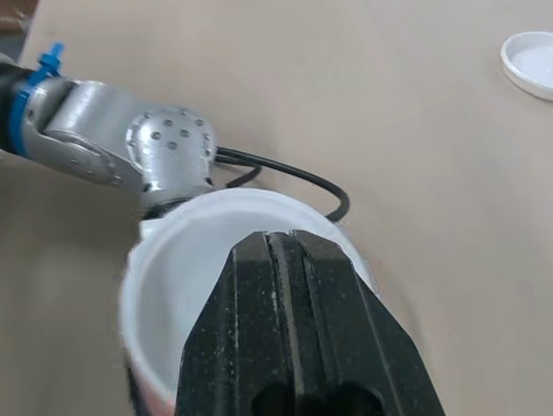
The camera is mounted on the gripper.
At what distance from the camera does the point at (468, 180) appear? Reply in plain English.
Depth: 37.6 cm.
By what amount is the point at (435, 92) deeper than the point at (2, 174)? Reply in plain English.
About 11.6 cm.
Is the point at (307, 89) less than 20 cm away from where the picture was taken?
no
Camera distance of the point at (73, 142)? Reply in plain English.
Roughly 26.0 cm.
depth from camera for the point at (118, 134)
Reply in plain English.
Somewhere near 26.5 cm.
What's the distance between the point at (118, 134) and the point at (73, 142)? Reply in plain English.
2.7 cm or so.
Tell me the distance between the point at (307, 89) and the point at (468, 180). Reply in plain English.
Straight line: 16.3 cm.
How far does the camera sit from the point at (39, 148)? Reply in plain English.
The point at (39, 148) sits about 26.9 cm away.
